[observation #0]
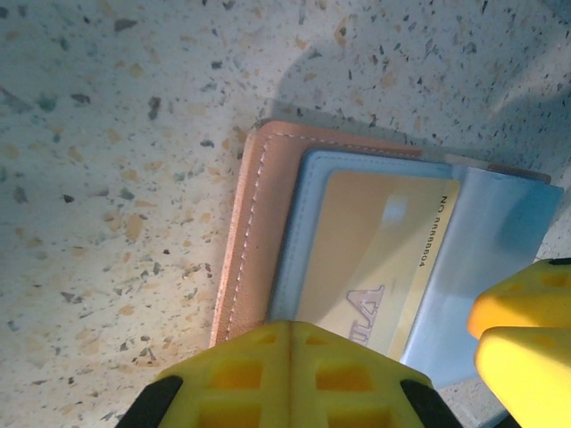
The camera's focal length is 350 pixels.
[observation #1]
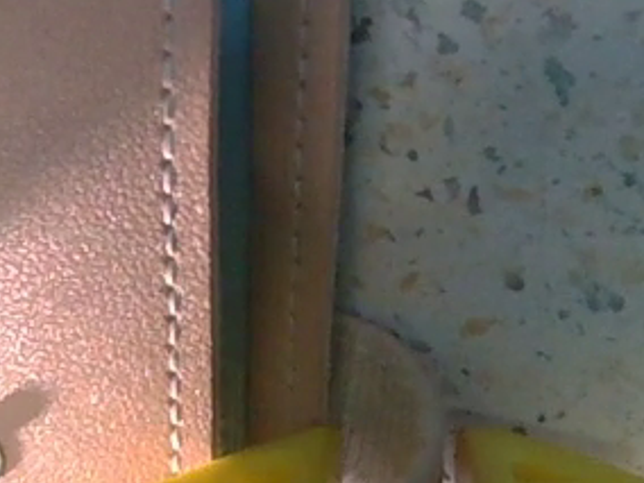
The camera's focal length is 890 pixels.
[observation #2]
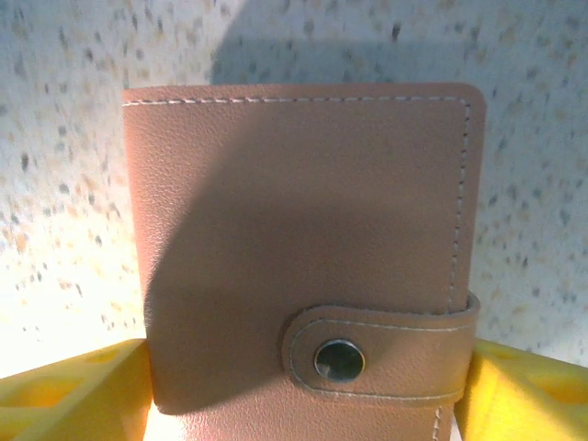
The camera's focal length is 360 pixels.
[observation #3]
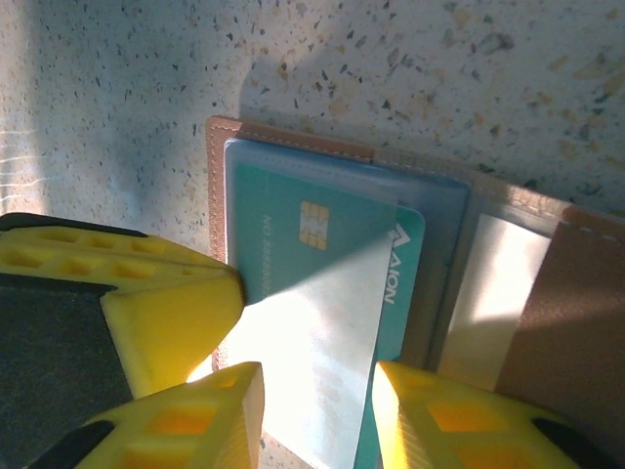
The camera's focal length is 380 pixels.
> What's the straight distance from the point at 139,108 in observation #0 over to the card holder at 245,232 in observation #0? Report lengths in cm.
My estimate is 3.5 cm.
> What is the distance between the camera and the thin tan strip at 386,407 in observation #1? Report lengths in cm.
Somewhere near 9.6 cm.
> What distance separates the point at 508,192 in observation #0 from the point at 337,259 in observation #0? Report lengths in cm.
Approximately 8.9 cm.
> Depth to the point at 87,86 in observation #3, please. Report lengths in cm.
17.9 cm.
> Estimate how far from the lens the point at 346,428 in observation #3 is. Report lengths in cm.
Depth: 10.5 cm.
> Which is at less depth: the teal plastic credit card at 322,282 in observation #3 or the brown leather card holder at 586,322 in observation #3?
The brown leather card holder, by the look of it.
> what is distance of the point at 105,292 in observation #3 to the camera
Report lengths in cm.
I'd estimate 8.1 cm.
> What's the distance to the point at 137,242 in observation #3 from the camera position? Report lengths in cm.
That's 11.6 cm.
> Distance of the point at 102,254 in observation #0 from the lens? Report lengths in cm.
Roughly 7.0 cm.
